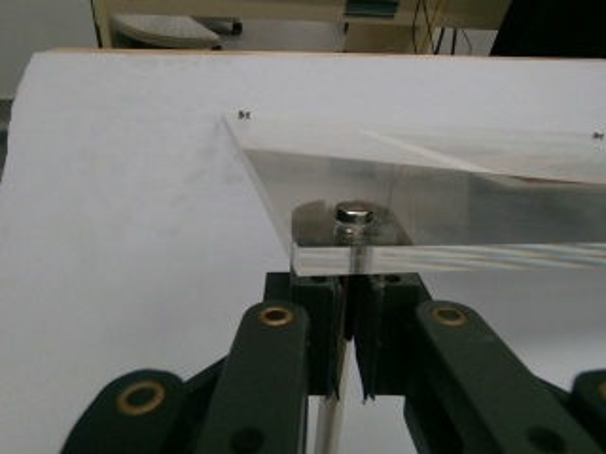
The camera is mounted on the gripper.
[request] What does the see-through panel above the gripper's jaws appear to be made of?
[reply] It looks like clear plastic, such as acrylic.
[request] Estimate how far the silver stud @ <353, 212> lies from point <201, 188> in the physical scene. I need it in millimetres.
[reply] 165 millimetres
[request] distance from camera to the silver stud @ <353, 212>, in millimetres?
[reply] 90 millimetres
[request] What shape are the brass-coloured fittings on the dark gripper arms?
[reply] Round rings
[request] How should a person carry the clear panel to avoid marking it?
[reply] Hold it by its edges and keep its flat faces from rubbing on anything rough.
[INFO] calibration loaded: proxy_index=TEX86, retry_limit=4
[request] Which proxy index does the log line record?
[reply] TEX86
